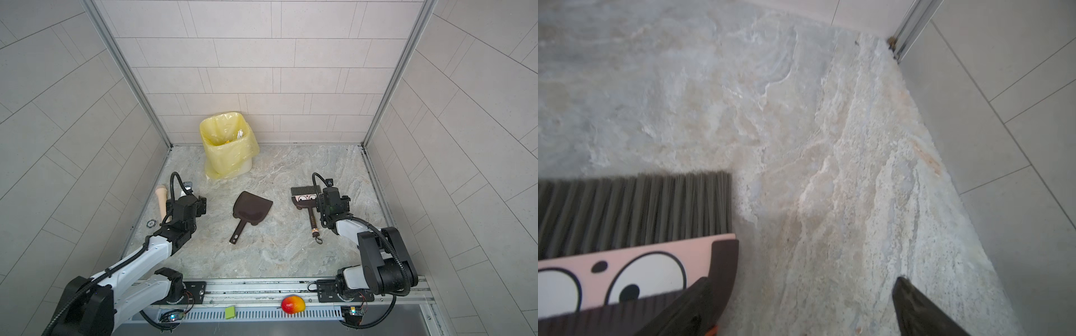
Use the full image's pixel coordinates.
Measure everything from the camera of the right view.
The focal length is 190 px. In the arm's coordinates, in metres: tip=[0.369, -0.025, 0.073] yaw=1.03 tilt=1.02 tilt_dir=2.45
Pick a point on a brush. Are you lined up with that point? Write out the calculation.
Brush: at (634, 203)
Going straight down, the gripper lands at: (776, 294)
Gap right in the image ≈ -0.114 m
Gap up in the image ≈ 0.058 m
Image right, in the arm's axes = (cos(yaw), sin(yaw)) = (cos(1.03), sin(1.03)) = (0.515, 0.857)
Image up, in the arm's axes = (-sin(yaw), cos(yaw)) = (-0.857, 0.515)
Move = gap right × image right + gap up × image up = -0.114 × (0.515, 0.857) + 0.058 × (-0.857, 0.515) = (-0.108, -0.068) m
New position = tip + move = (0.369, -0.025) + (-0.108, -0.068) = (0.261, -0.093) m
Length of the move = √((-0.108)² + (-0.068)²) = 0.128 m
Lined up (within 0.02 m)? 0.128 ≥ 0.02, so no
